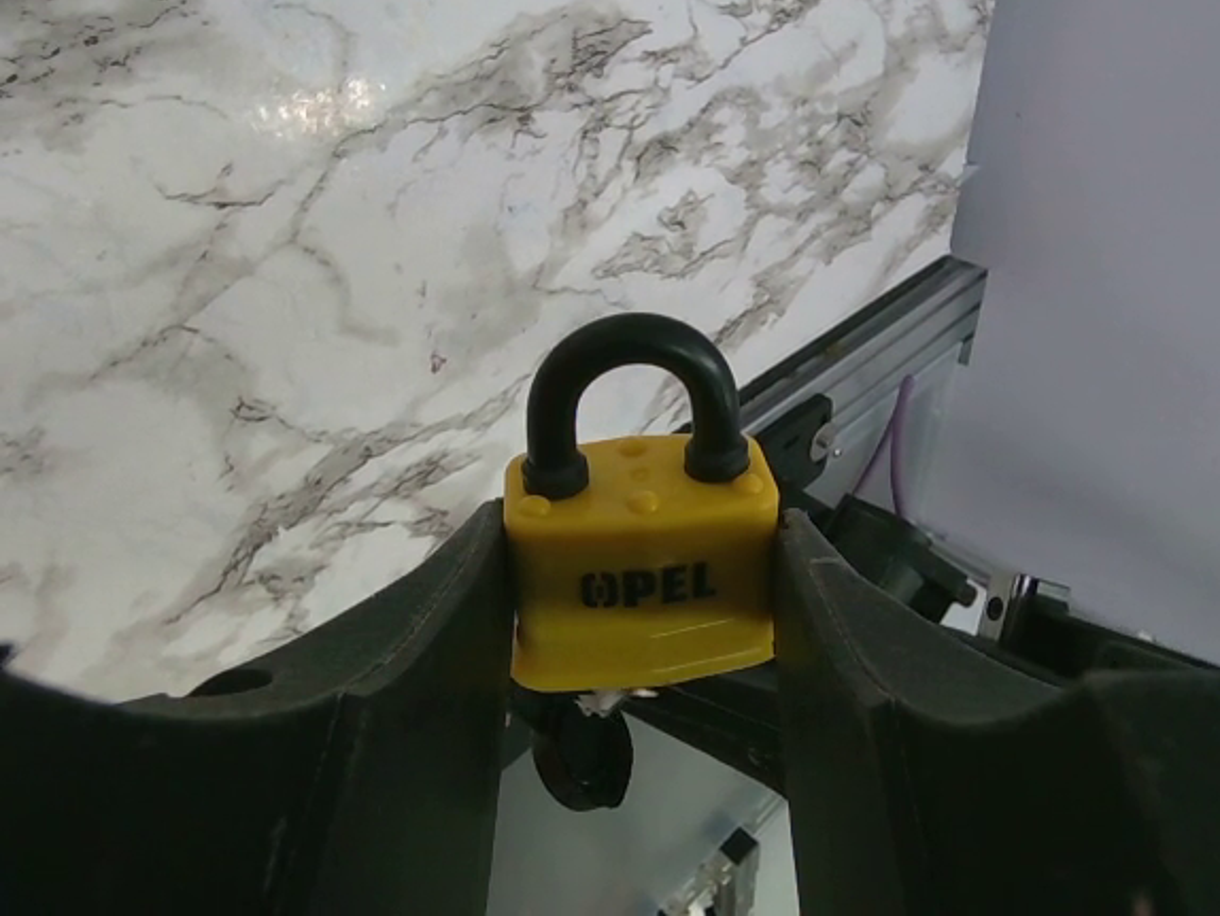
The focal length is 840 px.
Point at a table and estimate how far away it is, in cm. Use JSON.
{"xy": [319, 215], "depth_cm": 26.0}
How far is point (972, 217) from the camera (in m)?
0.641
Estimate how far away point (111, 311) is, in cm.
22.8
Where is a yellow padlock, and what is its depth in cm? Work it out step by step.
Position in the image: (638, 545)
Edge pixels: (504, 503), (778, 503)
Apparent size = 778 - 504 = 274 px
Physical size ~ 4.3 cm
Distance = focal length * physical size / apparent size = 840 * 4.3 / 274 = 13.2 cm
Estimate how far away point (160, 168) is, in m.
0.222
